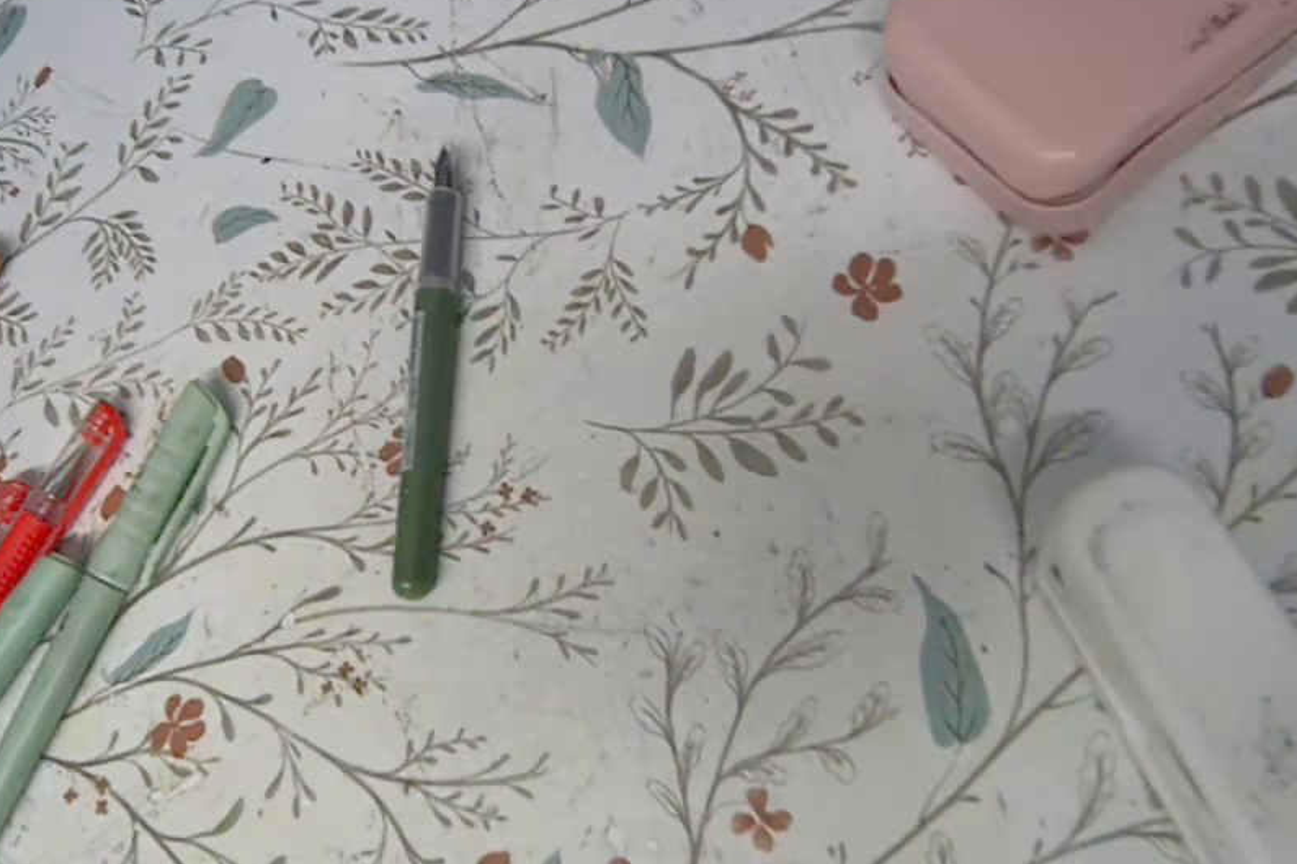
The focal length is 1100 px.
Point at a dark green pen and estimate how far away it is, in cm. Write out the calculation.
Pixel: (435, 325)
Opposite edges: (411, 599), (452, 161)
Apparent size = sqrt((452 - 411)^2 + (599 - 161)^2) = 440 px
Actual size ≈ 12.0 cm
Depth = focal length * actual size / apparent size = 1100 * 12.0 / 440 = 30.0 cm
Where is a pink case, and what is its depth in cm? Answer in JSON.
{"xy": [1100, 20], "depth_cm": 25.1}
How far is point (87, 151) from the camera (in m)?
0.38
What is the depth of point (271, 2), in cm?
37.3
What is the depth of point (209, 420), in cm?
31.3
